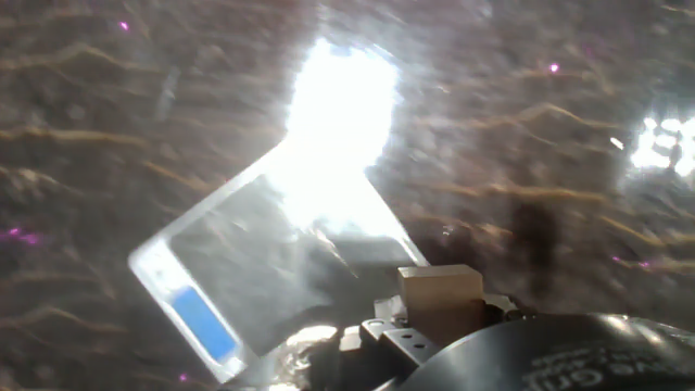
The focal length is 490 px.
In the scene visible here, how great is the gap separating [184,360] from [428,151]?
7.06 inches

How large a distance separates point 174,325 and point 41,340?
2.91 inches

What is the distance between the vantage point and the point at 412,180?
0.901 ft

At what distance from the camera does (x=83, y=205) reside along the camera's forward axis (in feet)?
0.887

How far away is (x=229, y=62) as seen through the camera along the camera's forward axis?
0.269 meters

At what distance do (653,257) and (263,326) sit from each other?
22.2cm

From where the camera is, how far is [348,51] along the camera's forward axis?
270 millimetres

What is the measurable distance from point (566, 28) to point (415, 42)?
3.29 inches

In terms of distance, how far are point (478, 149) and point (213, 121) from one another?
147mm

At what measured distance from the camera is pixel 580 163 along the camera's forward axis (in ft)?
0.907

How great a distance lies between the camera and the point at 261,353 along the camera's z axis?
0.266 m

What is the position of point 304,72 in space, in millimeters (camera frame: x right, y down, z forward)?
(-28, -70, 270)

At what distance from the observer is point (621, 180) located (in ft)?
0.911

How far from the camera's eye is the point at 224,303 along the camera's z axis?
26.4cm

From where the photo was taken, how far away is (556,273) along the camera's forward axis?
0.916 feet

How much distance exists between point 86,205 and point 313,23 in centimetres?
15.9

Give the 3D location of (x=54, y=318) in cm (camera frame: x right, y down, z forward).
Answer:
(-16.6, 6.6, 27.3)

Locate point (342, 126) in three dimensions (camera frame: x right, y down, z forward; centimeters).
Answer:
(-0.7, -4.0, 27.2)
